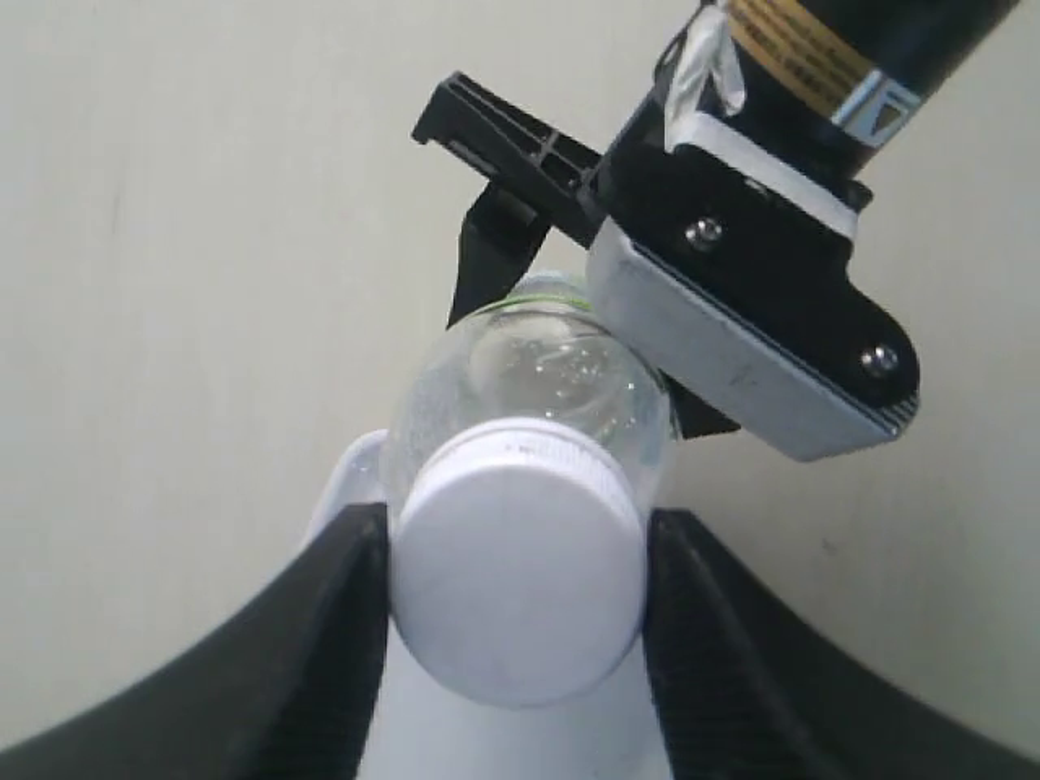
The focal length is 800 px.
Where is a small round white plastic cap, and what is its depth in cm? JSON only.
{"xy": [517, 543], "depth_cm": 10.7}
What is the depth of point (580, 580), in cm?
9.3
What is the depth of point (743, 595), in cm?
9.4
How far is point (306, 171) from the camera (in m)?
0.390
